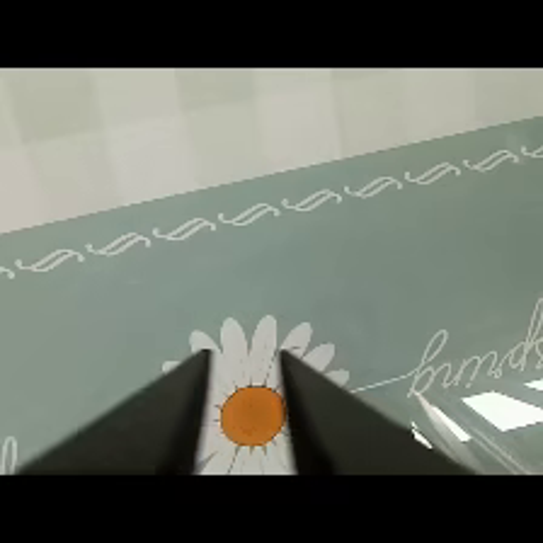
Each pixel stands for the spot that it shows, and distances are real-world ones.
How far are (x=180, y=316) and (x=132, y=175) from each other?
7.7cm

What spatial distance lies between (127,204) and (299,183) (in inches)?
3.52

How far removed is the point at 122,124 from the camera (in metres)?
0.28

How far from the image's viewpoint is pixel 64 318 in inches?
11.77

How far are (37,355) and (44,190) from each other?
0.09 meters

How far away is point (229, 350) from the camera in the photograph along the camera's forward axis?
0.32m

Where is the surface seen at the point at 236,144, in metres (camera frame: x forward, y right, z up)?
(0.294, -0.008, 0.069)

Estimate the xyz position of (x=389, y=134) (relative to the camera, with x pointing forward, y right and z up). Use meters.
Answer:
(0.308, 0.072, 0.078)

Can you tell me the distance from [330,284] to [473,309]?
90 millimetres

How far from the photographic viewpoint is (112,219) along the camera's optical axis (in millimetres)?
292

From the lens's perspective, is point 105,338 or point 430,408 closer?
point 105,338

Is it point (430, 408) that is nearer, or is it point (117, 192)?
point (117, 192)

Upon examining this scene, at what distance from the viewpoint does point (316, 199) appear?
0.31m

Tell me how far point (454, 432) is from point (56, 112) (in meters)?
0.29

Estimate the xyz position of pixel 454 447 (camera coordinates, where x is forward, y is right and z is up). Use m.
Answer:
(0.361, 0.125, -0.103)

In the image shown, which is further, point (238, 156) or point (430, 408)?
point (430, 408)

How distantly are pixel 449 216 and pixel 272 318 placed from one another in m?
0.12

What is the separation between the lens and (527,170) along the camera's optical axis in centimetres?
32.9

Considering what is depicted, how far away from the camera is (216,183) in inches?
11.70

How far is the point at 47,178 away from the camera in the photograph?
0.922 feet

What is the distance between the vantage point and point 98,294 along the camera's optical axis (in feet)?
0.98
